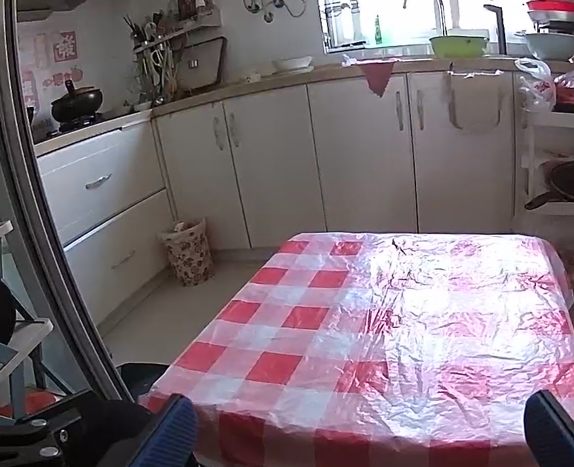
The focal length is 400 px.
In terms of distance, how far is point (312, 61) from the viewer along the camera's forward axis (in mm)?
1937

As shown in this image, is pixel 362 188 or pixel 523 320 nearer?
pixel 523 320

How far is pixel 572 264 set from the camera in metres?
1.075

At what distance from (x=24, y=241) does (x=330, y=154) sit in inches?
45.42

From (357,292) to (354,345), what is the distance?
130 mm

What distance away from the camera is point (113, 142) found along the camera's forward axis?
1.542 m

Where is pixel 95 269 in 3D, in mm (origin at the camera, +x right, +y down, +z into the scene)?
(-758, 116, 1455)

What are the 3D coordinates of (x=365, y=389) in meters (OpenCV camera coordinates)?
(0.080, 0.164, 0.397)

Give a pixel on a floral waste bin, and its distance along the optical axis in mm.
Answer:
(189,251), 1735 mm

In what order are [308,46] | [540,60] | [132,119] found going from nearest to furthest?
[540,60]
[132,119]
[308,46]

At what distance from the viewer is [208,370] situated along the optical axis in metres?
0.480

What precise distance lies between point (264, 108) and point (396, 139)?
0.535m

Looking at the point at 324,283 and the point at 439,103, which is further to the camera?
the point at 439,103

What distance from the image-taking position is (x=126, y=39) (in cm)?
210.0

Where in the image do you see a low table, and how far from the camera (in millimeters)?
[400, 345], 457 millimeters

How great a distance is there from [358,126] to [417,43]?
74.0cm

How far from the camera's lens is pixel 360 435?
337 millimetres

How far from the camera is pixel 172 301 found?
65.62 inches

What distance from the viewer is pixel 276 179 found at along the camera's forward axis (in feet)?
5.447
